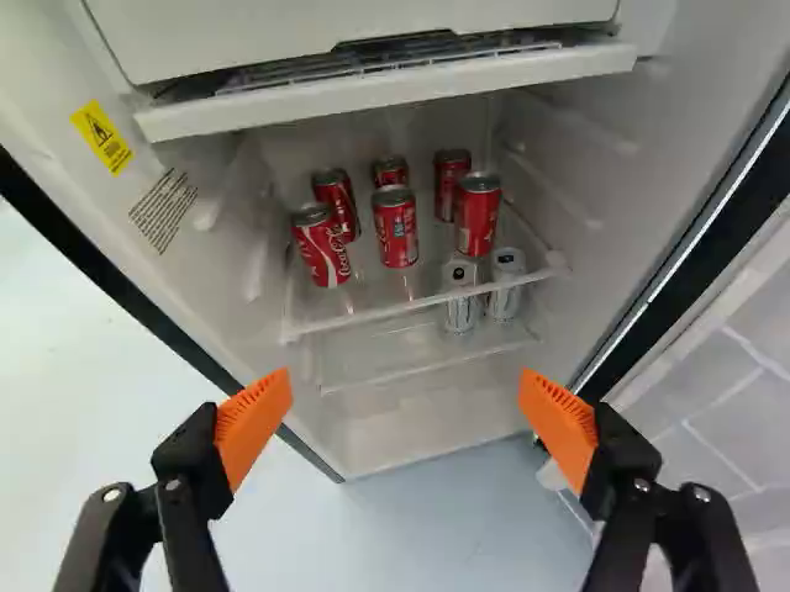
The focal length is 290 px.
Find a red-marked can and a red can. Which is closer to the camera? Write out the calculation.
Red-marked can: at (333, 190), depth ≈ 41.4 cm
Red can: at (316, 231), depth ≈ 34.8 cm
Comparison: 34.8 < 41.4
Closer: red can
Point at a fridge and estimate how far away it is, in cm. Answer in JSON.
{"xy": [168, 128], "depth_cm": 17.9}
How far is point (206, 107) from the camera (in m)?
0.178
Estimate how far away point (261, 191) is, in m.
0.397
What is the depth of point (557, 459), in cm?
14.0
